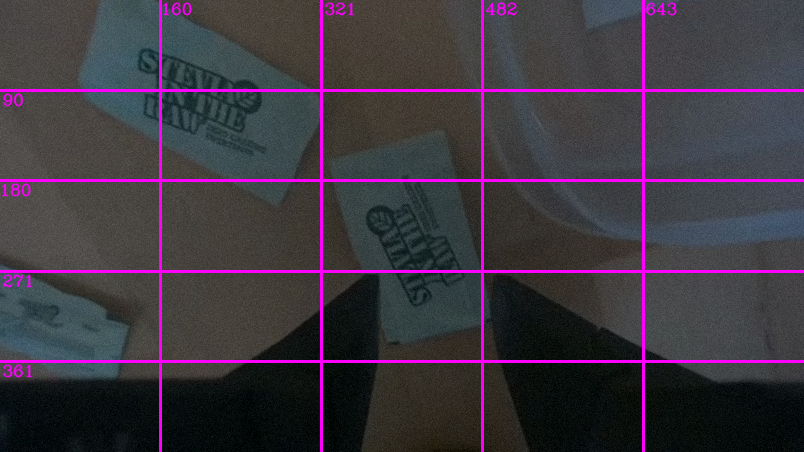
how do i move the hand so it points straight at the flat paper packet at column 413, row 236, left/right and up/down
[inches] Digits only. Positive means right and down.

[-0.3, -0.5]

